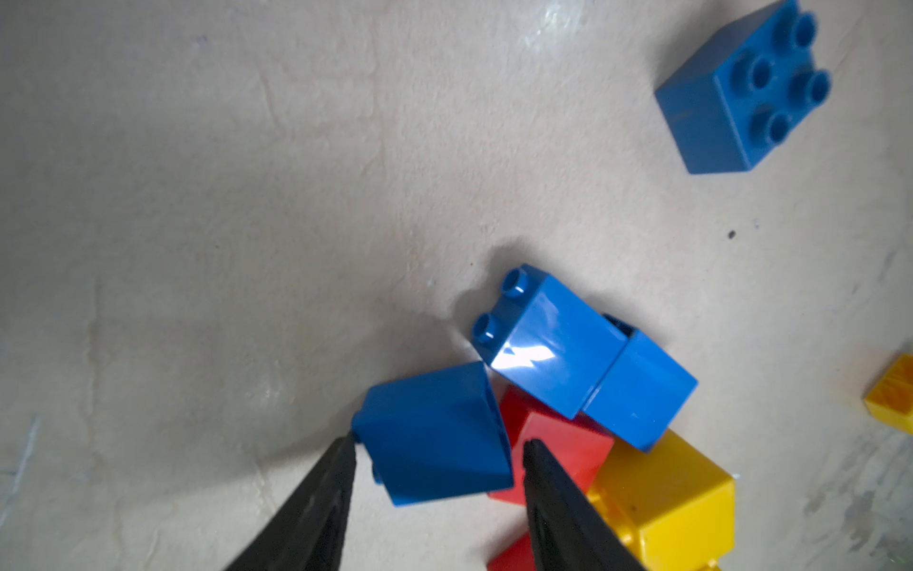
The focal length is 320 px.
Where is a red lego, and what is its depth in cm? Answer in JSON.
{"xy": [578, 443], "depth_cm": 11.2}
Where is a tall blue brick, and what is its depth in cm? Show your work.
Location: (749, 86)
Edge pixels: (704, 44), (789, 132)
Size in the image = √((789 - 704)² + (132 - 44)²) = 122 px
Real size ≈ 3.5 cm
Distance from the camera = focal length × real size / size in the image = 320 × 3.5 / 122 = 9.2 cm
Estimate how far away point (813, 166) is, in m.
0.127
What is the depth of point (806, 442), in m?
0.164
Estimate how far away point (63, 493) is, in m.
0.090
